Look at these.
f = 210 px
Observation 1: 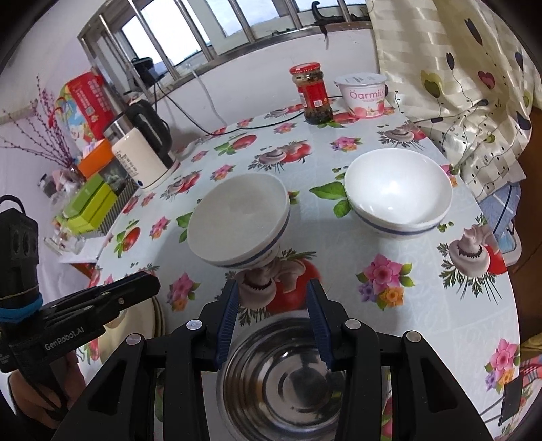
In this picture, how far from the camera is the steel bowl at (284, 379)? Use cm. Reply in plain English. From the viewpoint of this photo, the steel bowl at (284, 379) is 15.1 centimeters away.
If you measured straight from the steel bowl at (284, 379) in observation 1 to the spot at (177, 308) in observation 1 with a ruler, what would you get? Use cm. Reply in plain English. distance from the steel bowl at (284, 379) in observation 1 to the spot at (177, 308) in observation 1 is roughly 16.4 centimeters
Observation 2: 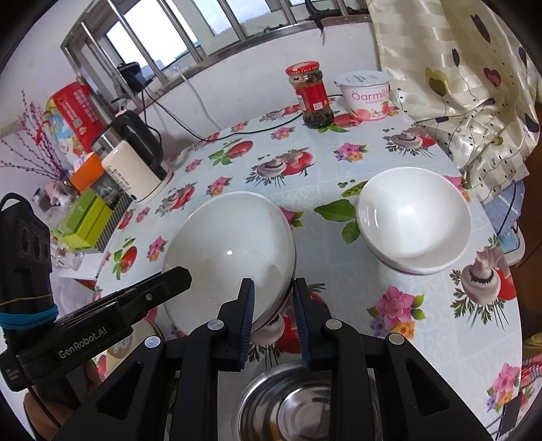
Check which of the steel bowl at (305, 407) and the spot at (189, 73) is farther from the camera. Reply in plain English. Measured from the camera, the farther of the steel bowl at (305, 407) and the spot at (189, 73) is the spot at (189, 73).
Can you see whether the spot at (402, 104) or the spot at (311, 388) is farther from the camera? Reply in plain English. Of the pair the spot at (402, 104) and the spot at (311, 388), the one farther out is the spot at (402, 104).
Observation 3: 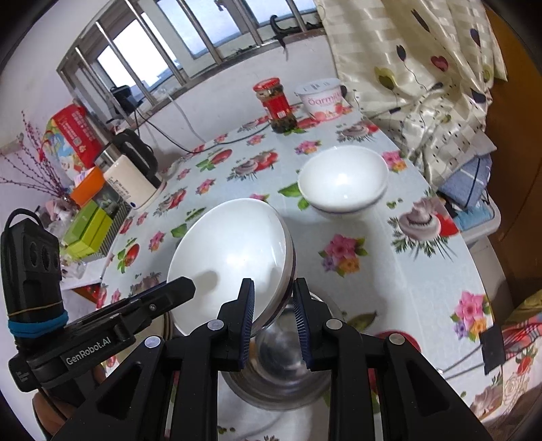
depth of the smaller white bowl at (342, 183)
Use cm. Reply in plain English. The photo places the smaller white bowl at (342, 183) at a depth of 26.6 centimeters.
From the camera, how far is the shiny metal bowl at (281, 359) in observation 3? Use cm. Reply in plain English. The estimated depth of the shiny metal bowl at (281, 359) in observation 3 from the camera is 19.0 centimeters.
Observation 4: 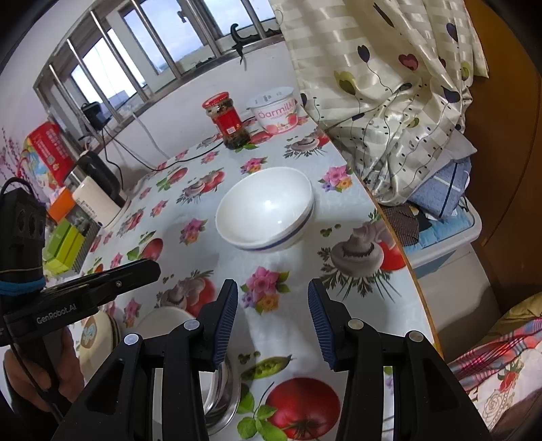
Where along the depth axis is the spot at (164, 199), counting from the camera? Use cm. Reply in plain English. In this image, the depth of the spot at (164, 199) is roughly 45.3 centimeters.
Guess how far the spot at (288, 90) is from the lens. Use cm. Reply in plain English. The estimated depth of the spot at (288, 90) from the camera is 39.3 centimeters.
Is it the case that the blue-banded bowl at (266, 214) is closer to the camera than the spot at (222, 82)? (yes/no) yes
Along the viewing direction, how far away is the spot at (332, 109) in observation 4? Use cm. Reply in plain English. Judging by eye, the spot at (332, 109) in observation 4 is 46.1 centimeters from the camera.
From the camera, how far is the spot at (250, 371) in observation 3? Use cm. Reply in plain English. The z-distance from the camera to the spot at (250, 371) in observation 3 is 18.6 centimeters.
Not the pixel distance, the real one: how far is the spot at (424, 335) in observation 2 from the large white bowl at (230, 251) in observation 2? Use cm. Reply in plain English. The actual distance between the spot at (424, 335) in observation 2 and the large white bowl at (230, 251) in observation 2 is close to 19.5 centimeters.
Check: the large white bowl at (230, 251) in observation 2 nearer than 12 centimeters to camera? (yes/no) no
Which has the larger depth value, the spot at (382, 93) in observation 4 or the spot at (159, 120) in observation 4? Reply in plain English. Comparing the spot at (382, 93) in observation 4 with the spot at (159, 120) in observation 4, the object at greater depth is the spot at (159, 120) in observation 4.
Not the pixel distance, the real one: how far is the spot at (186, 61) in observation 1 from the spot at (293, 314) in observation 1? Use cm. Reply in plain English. distance from the spot at (186, 61) in observation 1 to the spot at (293, 314) in observation 1 is roughly 76.0 centimeters
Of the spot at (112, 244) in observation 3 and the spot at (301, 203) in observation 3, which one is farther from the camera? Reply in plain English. Comparing how far the spot at (301, 203) in observation 3 and the spot at (112, 244) in observation 3 are from the camera, the farther is the spot at (112, 244) in observation 3.
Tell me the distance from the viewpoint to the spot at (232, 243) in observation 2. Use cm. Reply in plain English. Measured from the camera, the spot at (232, 243) in observation 2 is 17.7 centimeters away.
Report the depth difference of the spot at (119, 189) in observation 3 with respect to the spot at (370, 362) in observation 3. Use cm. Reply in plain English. Depth-wise, the spot at (119, 189) in observation 3 exceeds the spot at (370, 362) in observation 3 by 43.5 centimeters.
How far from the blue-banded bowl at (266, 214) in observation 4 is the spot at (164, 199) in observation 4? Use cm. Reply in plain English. The spot at (164, 199) in observation 4 and the blue-banded bowl at (266, 214) in observation 4 sit about 32.1 centimeters from each other.
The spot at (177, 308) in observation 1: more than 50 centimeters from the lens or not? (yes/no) no
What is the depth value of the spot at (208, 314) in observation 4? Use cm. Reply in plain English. Seen from the camera, the spot at (208, 314) in observation 4 lies at a depth of 8.6 centimeters.
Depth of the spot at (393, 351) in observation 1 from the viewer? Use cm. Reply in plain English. Along the camera's viewing axis, the spot at (393, 351) in observation 1 is 6.1 centimeters out.
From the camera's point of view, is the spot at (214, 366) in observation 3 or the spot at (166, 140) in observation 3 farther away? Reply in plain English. Between the spot at (166, 140) in observation 3 and the spot at (214, 366) in observation 3, the more distant from the lens is the spot at (166, 140) in observation 3.
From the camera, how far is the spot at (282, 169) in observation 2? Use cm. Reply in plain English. The spot at (282, 169) in observation 2 lies at roughly 34.0 centimeters from the camera.
